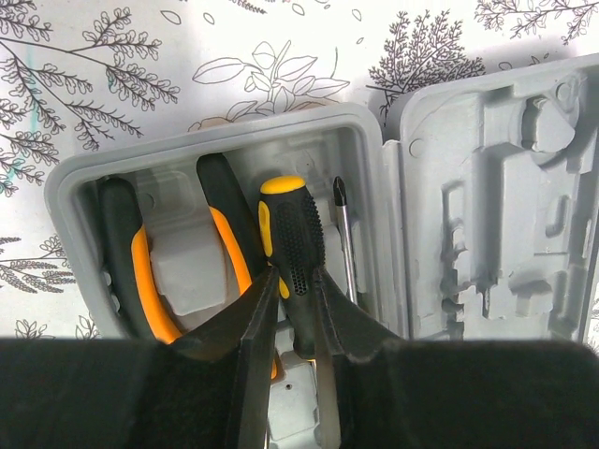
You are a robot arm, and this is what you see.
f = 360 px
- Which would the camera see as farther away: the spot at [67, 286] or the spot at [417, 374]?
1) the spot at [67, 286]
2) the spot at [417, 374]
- 1)
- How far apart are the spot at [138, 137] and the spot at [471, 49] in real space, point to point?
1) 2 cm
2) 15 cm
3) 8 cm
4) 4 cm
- 2)
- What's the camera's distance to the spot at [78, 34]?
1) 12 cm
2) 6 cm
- 1)
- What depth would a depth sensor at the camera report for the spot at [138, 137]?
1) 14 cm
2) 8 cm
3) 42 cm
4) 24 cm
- 1)
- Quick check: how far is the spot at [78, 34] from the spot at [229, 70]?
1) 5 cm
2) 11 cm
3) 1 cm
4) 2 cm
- 1)
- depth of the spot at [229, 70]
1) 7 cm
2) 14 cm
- 2)
